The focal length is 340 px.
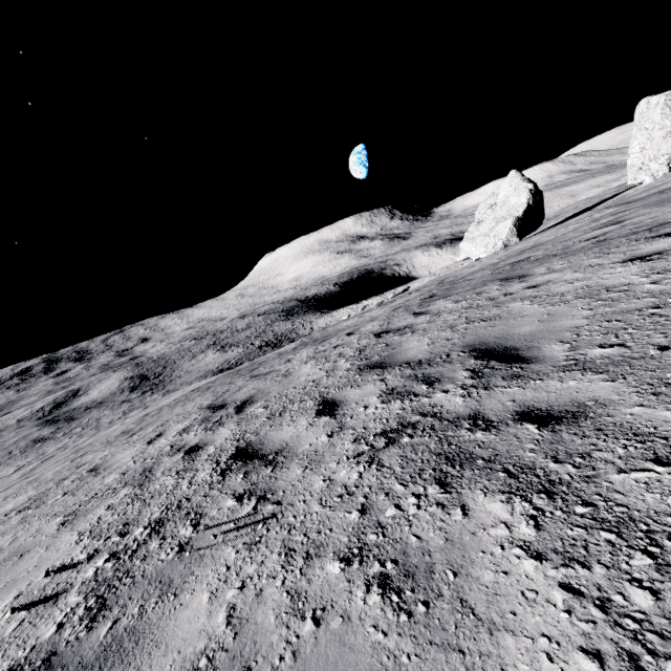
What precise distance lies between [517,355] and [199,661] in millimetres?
3215

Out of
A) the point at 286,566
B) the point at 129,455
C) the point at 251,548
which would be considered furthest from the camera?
the point at 129,455

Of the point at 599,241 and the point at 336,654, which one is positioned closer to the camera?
the point at 336,654

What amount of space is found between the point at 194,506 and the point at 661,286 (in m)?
5.06

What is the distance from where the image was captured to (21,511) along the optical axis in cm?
507

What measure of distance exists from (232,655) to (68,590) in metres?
1.77

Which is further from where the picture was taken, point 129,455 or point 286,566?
point 129,455

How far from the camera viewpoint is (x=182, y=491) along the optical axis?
128 inches

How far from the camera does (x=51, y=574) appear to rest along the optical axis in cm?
271

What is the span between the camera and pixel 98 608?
2078 millimetres

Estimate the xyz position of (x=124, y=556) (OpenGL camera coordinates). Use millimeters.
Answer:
(-1600, -1672, -2541)

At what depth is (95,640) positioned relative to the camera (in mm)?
1836

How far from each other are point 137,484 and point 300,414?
2.09 meters

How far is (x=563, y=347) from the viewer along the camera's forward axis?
3.05 metres

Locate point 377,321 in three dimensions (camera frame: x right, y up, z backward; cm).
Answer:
(111, 37, -878)

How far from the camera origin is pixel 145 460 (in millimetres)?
4961

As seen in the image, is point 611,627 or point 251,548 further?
point 251,548

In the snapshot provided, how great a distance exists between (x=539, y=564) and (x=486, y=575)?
205 mm

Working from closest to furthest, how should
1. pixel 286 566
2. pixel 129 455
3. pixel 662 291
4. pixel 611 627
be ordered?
pixel 611 627, pixel 286 566, pixel 662 291, pixel 129 455

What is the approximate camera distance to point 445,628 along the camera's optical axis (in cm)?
124

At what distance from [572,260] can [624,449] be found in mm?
5576

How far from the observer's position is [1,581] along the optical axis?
9.76 feet

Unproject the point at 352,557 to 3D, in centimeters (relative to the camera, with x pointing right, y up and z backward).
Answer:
(9, -113, -171)
